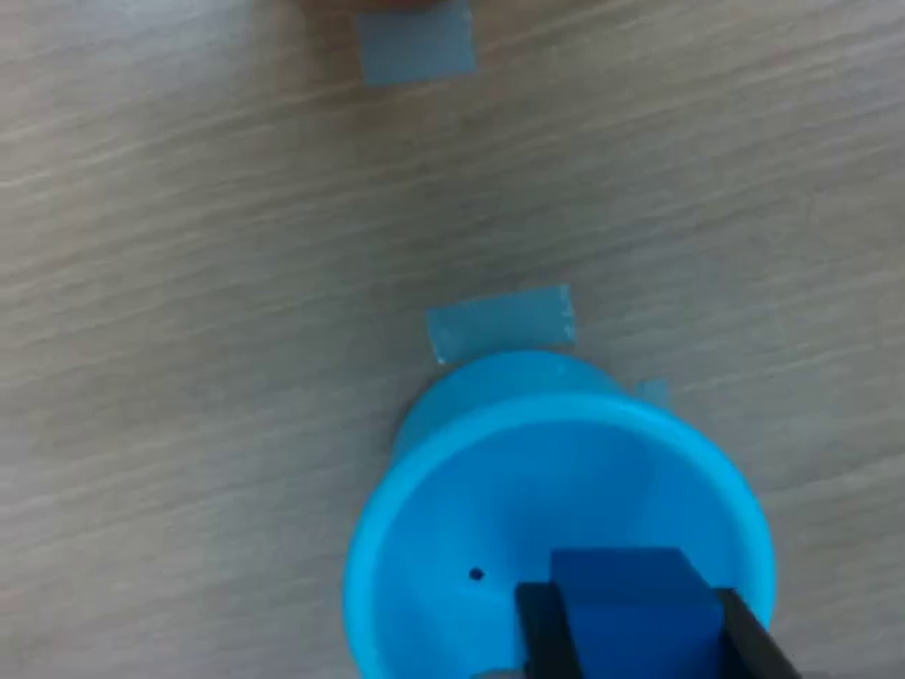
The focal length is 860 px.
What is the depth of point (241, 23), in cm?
23.8
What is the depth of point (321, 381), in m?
0.263
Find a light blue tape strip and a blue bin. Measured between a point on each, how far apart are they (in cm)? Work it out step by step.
Light blue tape strip: at (529, 318), depth ≈ 26.1 cm
Blue bin: at (526, 459), depth ≈ 26.8 cm
Difference in the image plane ≈ 4.3 cm
Depth difference = 26.8 − 26.1 = 0.7 cm
Straight-line distance = √(difference in the image plane² + depth difference²) = √(4.3² + 0.7²) = 4.4 cm
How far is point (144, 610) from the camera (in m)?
0.279
